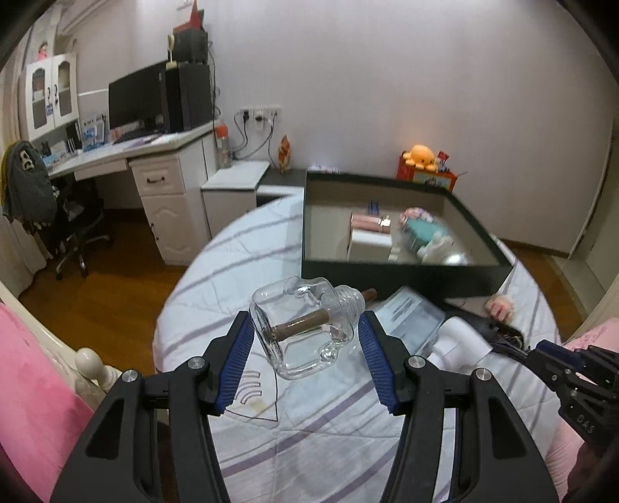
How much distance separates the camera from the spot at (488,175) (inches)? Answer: 50.4in
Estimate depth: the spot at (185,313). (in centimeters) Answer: 22.4cm
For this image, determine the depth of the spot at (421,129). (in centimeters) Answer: 118.2cm
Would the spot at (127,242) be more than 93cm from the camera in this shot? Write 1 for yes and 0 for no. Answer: 1
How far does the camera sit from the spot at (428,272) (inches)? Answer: 8.8in
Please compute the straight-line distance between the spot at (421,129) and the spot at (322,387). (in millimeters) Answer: 1514mm
